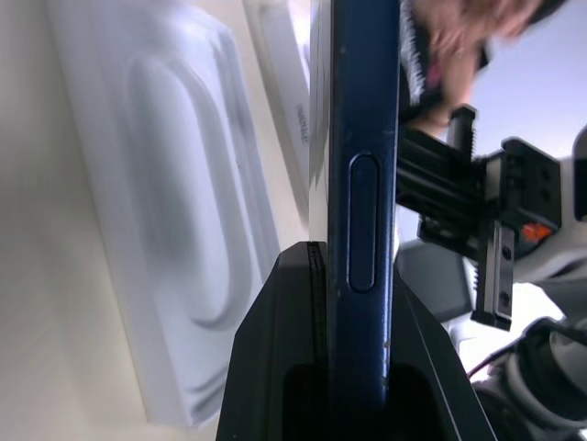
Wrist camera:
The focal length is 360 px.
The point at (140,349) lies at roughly 12.9 centimeters from the camera.
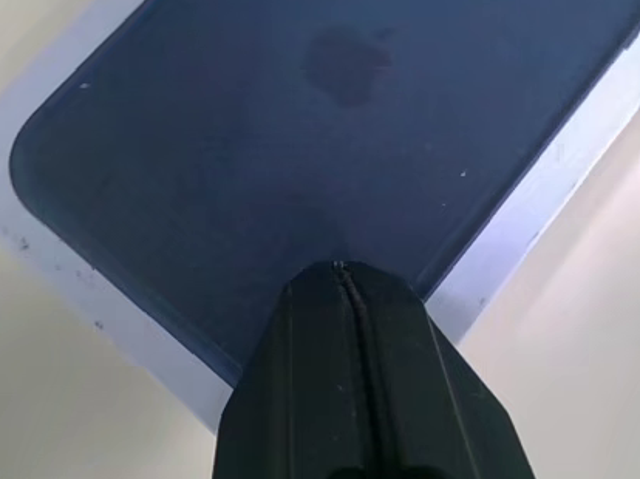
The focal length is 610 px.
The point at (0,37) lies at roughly 12.8 centimeters from the camera.
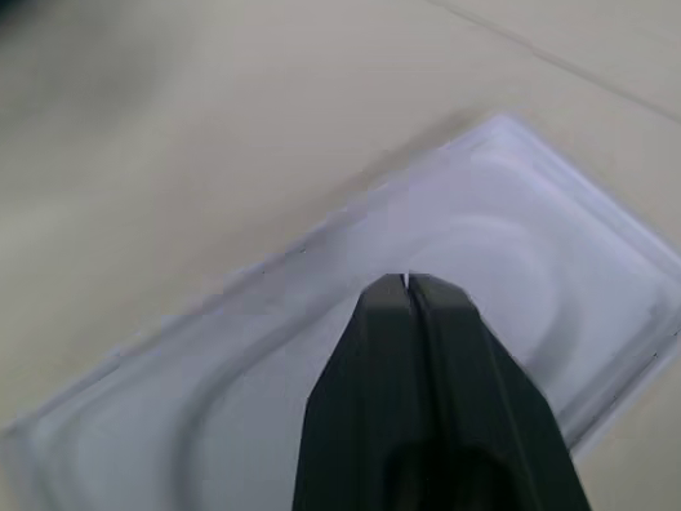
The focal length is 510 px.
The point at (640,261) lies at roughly 14.8 centimeters from the camera.
